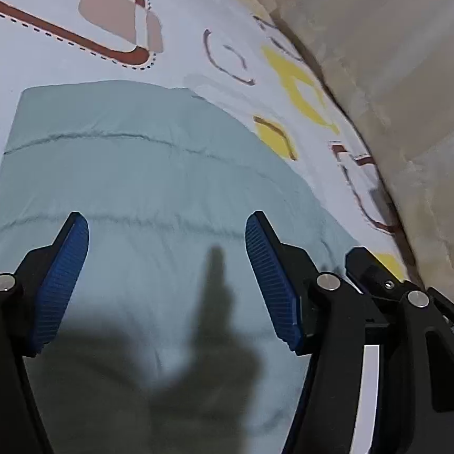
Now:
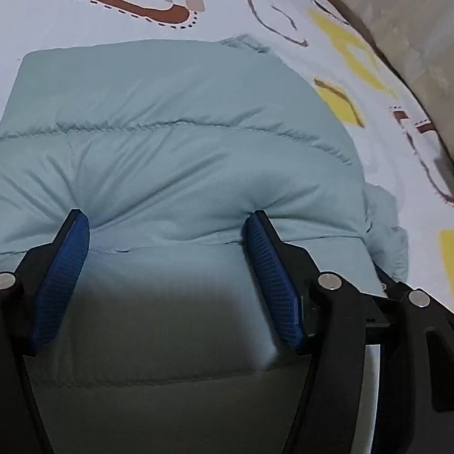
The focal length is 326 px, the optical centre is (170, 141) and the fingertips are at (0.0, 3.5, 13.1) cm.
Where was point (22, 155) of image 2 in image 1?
[28, 166]
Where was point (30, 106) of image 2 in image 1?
[32, 127]
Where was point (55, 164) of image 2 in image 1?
[56, 176]
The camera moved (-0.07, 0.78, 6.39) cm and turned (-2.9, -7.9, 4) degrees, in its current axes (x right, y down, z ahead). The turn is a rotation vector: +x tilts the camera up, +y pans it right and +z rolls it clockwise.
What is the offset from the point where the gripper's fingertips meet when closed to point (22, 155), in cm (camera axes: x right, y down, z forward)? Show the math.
In image 1: (28, 166)
Lens distortion: too large to triangulate
Estimated depth ≈ 12.6 cm
Right of the camera ≈ -6.1 cm
Down from the camera ≈ 0.6 cm
From the fingertips = (right, down, depth) - fingertips = (-6.1, 0.6, 12.6) - (0.0, 3.5, 13.1) = (-6.1, -2.9, -0.5) cm
If I closed now, would that point be between the fingertips? no
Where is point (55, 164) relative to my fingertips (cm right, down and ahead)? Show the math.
In image 1: (56, 176)
Lens distortion: too large to triangulate
Estimated depth ≈ 12.3 cm
Right of the camera ≈ -4.5 cm
Down from the camera ≈ 0.9 cm
From the fingertips = (right, down, depth) - fingertips = (-4.5, 0.9, 12.3) - (0.0, 3.5, 13.1) = (-4.5, -2.6, -0.8) cm
If I closed now, would that point be between the fingertips? no
